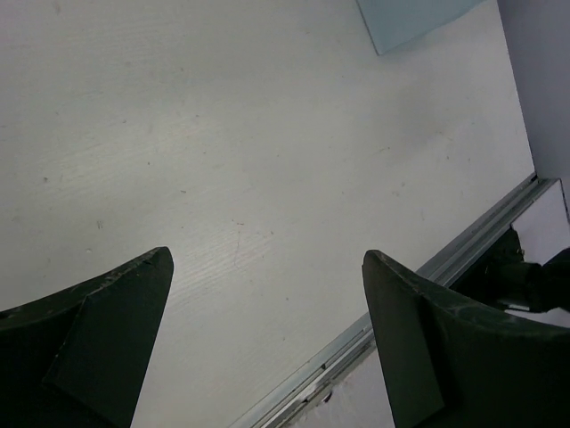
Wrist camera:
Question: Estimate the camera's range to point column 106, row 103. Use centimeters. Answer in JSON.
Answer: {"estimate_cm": 25.3}

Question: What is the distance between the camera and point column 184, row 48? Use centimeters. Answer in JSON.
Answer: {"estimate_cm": 28.3}

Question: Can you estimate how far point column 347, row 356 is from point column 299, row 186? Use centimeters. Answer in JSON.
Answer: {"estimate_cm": 18.9}

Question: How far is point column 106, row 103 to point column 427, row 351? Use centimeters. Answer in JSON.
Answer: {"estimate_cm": 26.0}

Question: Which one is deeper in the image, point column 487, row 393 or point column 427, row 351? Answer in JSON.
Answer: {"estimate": "point column 427, row 351"}

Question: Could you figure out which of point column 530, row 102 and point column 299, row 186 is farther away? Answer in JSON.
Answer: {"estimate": "point column 530, row 102"}

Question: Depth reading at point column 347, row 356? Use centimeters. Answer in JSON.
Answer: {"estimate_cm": 37.3}

